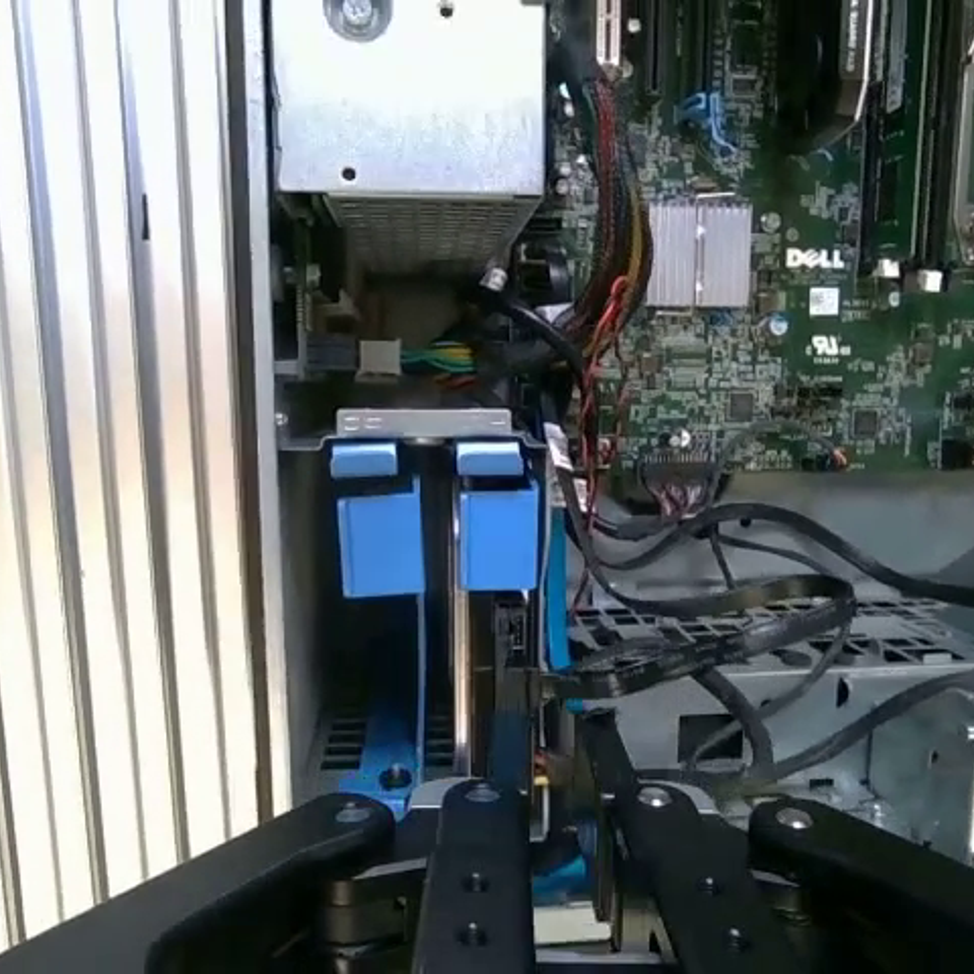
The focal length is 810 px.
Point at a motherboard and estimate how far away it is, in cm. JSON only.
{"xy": [887, 183], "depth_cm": 33.0}
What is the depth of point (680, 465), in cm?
35.0
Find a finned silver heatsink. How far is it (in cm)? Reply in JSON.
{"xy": [699, 234], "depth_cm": 33.3}
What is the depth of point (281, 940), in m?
0.093
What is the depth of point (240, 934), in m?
0.087
